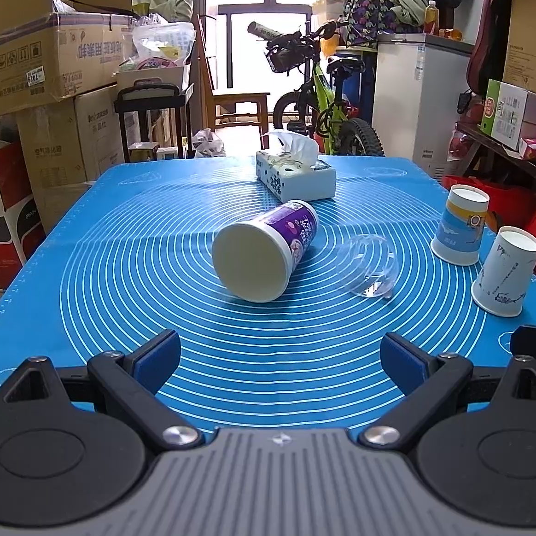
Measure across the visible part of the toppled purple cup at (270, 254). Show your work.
Real size ~ 7.0 cm
Opposite edges: (256, 218), (284, 291)
Size in the image = sqrt((284 - 256)**2 + (291 - 218)**2) = 78 px
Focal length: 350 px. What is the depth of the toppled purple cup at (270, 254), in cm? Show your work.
Depth = focal length * real size / size in the image = 350 * 7.0 / 78 = 31.4 cm
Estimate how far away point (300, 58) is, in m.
1.45
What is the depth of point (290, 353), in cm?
27.8
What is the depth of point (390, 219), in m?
0.48
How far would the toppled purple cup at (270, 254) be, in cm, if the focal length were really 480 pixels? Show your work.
Depth = focal length * real size / size in the image = 480 * 7.0 / 78 = 43.1 cm
